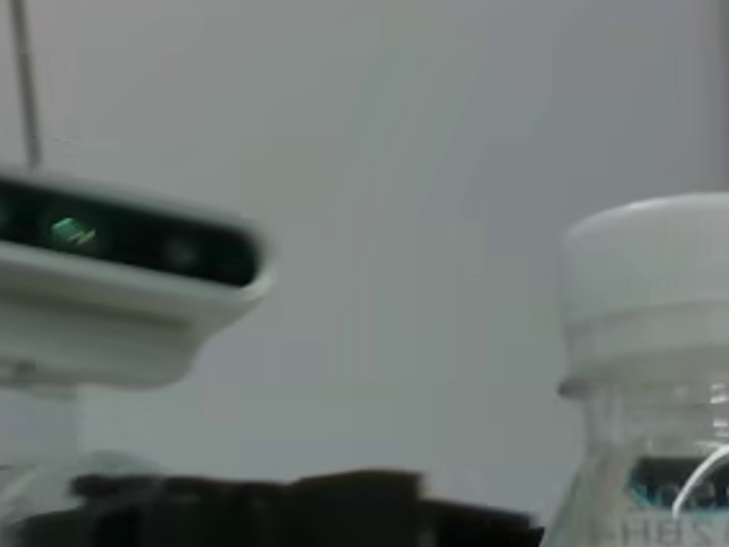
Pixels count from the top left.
The surface at column 563, row 163 — depth? (Unit: centimeters) Return JSON.
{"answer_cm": 81.6}
Let me know the depth of the surface at column 340, row 422. (Unit: centimeters) Return JSON.
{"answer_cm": 79.2}
If you stretched a string from the surface at column 509, row 401 straight to the surface at column 483, row 365, how long would it be? (Unit: centimeters) Return JSON.
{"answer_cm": 2.4}
Check whether the distance from the camera to the surface at column 483, row 365 exceeds 34cm. Return JSON.
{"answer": true}
Tell me how far it is between the surface at column 340, row 422 and the surface at column 304, row 407. (Unit: centimeters) Return JSON.
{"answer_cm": 2.1}
what's the real distance the surface at column 509, row 73 to the surface at column 563, row 163
(Unit: centimeters) Return JSON.
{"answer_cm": 5.5}
Give me the range from the camera to the surface at column 509, row 401. (Unit: centimeters) Return JSON.
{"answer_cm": 81.0}
